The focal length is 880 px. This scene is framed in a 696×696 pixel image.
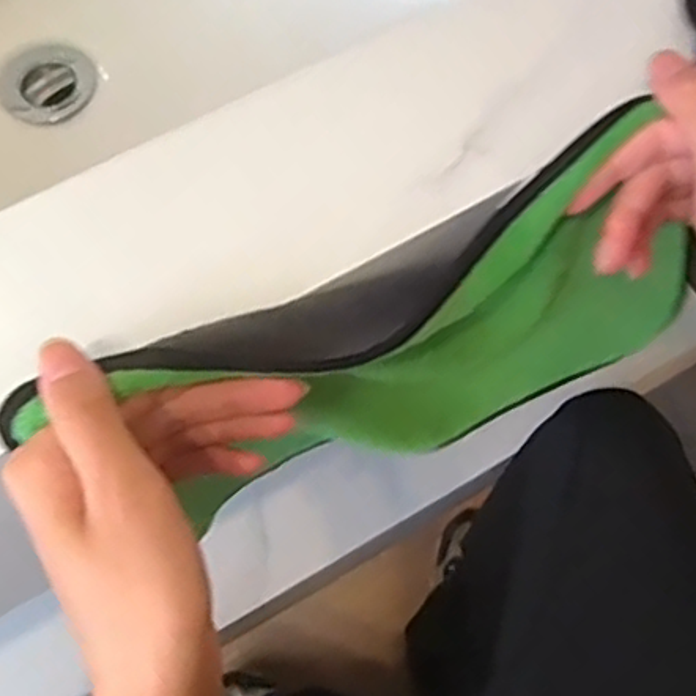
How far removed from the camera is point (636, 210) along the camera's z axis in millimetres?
330

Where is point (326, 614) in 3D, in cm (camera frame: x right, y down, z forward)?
(-2.7, 33.9, 110.6)

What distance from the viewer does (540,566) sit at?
58.8 cm

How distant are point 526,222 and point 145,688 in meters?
0.21

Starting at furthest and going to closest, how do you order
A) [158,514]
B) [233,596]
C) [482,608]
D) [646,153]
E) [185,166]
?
[482,608]
[233,596]
[185,166]
[646,153]
[158,514]

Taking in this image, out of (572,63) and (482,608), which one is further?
(482,608)

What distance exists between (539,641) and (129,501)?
388mm

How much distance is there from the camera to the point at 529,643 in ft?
1.87

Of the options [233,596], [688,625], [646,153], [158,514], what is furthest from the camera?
[233,596]

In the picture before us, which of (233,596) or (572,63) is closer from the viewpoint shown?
(572,63)

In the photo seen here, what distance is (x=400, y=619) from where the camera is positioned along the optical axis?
112.5 centimetres

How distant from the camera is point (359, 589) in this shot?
1.13 m

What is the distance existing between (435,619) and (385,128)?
652 millimetres

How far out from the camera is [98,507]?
0.885 feet

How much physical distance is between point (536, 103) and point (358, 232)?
85 millimetres

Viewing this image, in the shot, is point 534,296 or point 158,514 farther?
point 534,296

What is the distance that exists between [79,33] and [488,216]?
0.36 metres

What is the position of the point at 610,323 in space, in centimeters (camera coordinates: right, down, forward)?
(13.1, -1.2, 43.4)

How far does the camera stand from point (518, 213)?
33.3 cm

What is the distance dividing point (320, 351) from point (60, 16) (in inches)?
14.93

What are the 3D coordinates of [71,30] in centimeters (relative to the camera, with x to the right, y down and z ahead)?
(-17.2, -19.8, 58.2)

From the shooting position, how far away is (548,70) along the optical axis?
351mm

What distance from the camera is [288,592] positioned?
0.74 m
